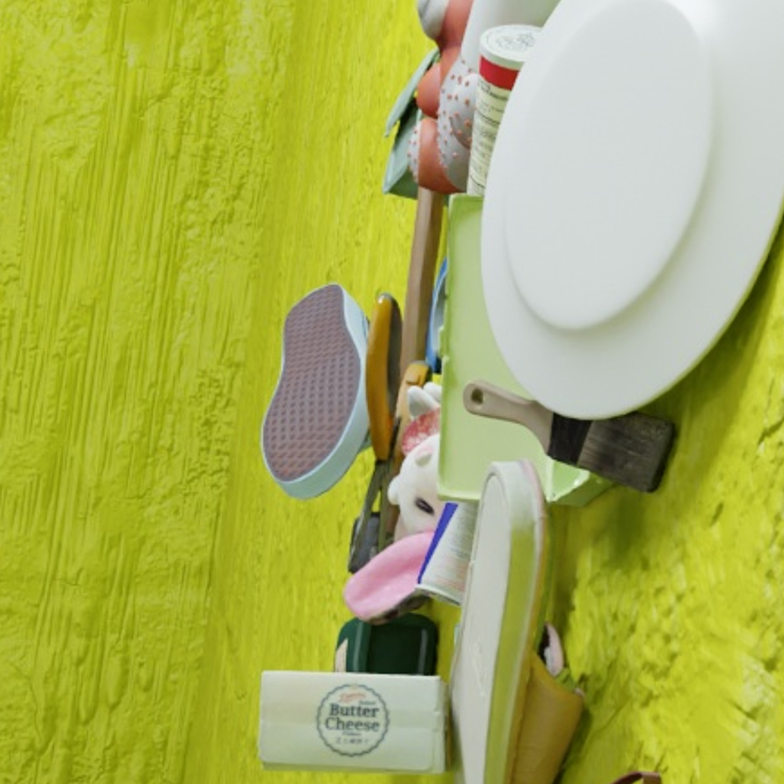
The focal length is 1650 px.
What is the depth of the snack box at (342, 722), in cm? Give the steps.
Edges: (258, 719), (447, 725)
Physical size parallel to the image plane ≈ 11.7 cm
Size in the image = √((447 − 258)² + (725 − 719)²) = 189 px
Distance = focal length × physical size / size in the image = 1650 × 11.7 / 189 = 102.1 cm
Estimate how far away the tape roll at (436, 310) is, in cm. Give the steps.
Edges: (442, 259), (434, 374)
Physical size parallel to the image plane ≈ 8.9 cm
Size in the image = √((442 − 434)² + (374 − 259)²) = 115 px
Distance = focal length × physical size / size in the image = 1650 × 8.9 / 115 = 127.7 cm
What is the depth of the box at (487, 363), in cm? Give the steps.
Edges: (474, 196), (468, 498)
Physical size parallel to the image plane ≈ 16.8 cm
Size in the image = √((474 − 468)² + (498 − 196)²) = 302 px
Distance = focal length × physical size / size in the image = 1650 × 16.8 / 302 = 91.8 cm
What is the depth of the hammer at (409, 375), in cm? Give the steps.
Edges: (447, 195), (372, 621)
Physical size parallel to the image plane ≈ 32.9 cm
Size in the image = √((447 − 372)² + (621 − 195)²) = 433 px
Distance = focal length × physical size / size in the image = 1650 × 32.9 / 433 = 125.4 cm
